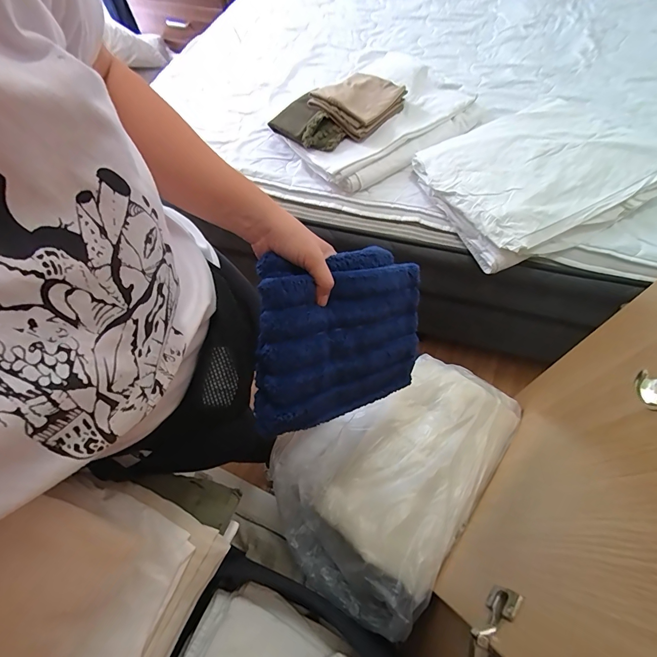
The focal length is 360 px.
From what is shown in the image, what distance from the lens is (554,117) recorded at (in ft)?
2.984

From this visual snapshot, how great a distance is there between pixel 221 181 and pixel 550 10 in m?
1.591

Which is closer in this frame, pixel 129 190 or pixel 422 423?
pixel 129 190

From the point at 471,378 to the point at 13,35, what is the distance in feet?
2.245

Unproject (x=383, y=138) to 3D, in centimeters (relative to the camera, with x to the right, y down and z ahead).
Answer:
(13.7, -47.6, 90.6)

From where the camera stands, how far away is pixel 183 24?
1.904 meters

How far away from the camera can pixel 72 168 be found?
0.170m

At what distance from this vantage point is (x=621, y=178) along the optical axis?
79.3 cm

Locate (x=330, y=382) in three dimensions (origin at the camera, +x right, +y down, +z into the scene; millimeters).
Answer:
(2, 59, 395)

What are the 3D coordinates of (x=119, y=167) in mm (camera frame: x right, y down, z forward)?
(-107, -82, 185)

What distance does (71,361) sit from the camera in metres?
0.187

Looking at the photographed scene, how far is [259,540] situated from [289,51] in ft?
5.115

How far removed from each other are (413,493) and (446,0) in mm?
1727

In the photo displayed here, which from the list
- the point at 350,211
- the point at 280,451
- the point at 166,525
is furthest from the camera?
the point at 350,211

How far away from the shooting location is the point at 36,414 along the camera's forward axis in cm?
17.2

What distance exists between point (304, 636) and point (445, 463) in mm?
297

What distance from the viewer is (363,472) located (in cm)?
58.3

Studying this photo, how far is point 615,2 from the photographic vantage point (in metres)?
1.233

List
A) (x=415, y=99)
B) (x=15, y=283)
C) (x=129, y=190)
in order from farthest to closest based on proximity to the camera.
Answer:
(x=415, y=99)
(x=129, y=190)
(x=15, y=283)

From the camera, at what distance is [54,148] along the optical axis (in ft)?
0.524

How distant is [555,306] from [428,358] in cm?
42.5

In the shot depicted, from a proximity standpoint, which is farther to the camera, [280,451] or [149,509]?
[280,451]

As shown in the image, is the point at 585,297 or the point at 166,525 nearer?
the point at 166,525
